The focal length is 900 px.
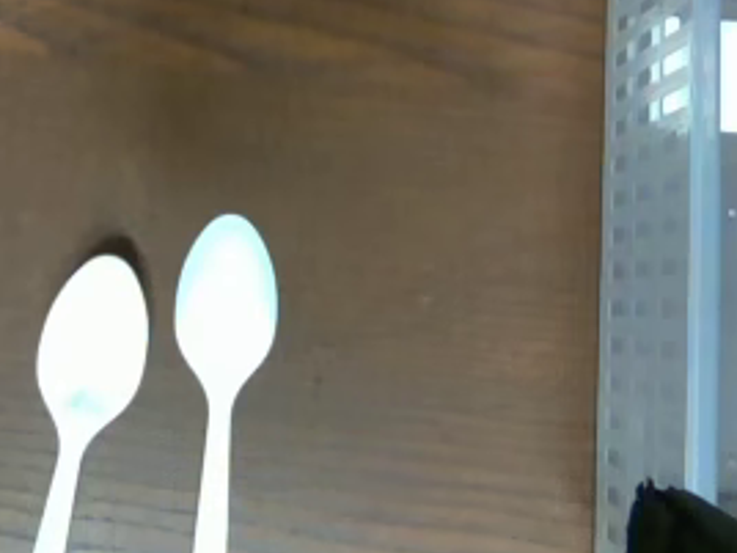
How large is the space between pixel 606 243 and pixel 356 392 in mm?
111

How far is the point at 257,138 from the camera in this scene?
1.098 ft

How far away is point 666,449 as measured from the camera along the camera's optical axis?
0.961ft

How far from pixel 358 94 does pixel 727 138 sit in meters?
0.148

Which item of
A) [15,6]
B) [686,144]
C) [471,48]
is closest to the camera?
[686,144]

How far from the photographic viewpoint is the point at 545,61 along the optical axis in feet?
1.179

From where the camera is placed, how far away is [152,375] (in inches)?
12.76

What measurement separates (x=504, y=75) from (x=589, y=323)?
0.333 feet

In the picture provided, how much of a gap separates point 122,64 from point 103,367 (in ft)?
0.371

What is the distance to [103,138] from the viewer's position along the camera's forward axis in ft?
1.059

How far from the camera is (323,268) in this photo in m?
0.338

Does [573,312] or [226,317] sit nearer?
[226,317]

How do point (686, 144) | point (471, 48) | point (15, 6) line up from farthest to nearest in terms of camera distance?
point (471, 48), point (15, 6), point (686, 144)

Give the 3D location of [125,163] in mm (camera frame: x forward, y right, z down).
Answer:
(324, -91, -42)

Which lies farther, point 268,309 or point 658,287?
point 268,309

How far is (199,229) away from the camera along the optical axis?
329 mm

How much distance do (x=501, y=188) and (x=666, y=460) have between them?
117 millimetres

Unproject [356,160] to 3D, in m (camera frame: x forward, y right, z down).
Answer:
(0.342, -0.006, -0.044)

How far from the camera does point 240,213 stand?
0.332 metres

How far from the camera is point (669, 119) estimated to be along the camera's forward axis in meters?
0.300

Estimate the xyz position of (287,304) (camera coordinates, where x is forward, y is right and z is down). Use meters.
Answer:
(0.335, -0.031, 0.010)

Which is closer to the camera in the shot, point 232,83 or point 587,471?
point 232,83
